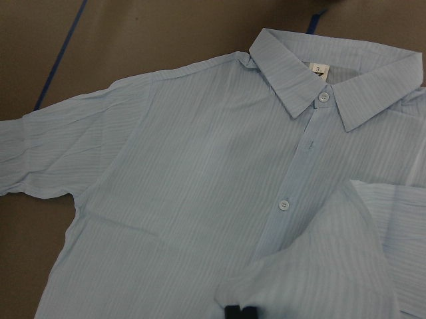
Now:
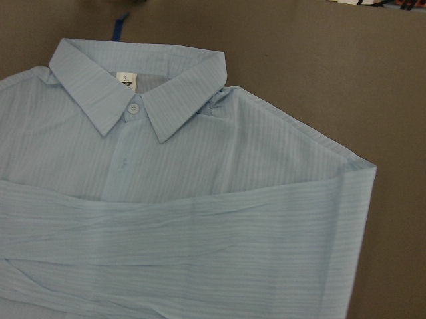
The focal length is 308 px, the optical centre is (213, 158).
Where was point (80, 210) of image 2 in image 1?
[267, 179]
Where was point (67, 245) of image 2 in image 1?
[253, 207]
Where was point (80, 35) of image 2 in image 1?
[277, 26]
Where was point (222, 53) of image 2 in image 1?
[420, 54]
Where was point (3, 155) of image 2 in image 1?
[204, 123]
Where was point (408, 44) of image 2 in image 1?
out of view
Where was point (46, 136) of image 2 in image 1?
[241, 112]
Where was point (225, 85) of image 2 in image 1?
[422, 85]
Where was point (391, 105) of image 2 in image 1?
out of view
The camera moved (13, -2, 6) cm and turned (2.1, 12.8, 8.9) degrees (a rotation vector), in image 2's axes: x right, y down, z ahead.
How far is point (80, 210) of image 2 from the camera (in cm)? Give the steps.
In image 1: (267, 179)
Lens distortion: small
With the camera's turn undone = (267, 179) rotated by (-2.1, -12.8, -8.9) degrees = (201, 187)
Parallax in x = 201 - 80 = 121 px
Pixels from centre = 201 - 213 = -12 px
Depth = (focal length × move right - pixels from centre × move ahead) / parallax = (308 × 13 - (-12) × 6) / 121 = (4004 - (-72)) / 121 = 4076 / 121 = 33.7 cm
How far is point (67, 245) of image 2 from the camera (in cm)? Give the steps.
In image 1: (253, 207)
Lens distortion: small
With the camera's turn undone = (253, 207) rotated by (-2.1, -12.8, -8.9) degrees = (192, 217)
Parallax in x = 192 - 67 = 125 px
Pixels from centre = 192 - 213 = -21 px
Depth = (focal length × move right - pixels from centre × move ahead) / parallax = (308 × 13 - (-21) × 6) / 125 = (4004 - (-126)) / 125 = 4130 / 125 = 33.0 cm
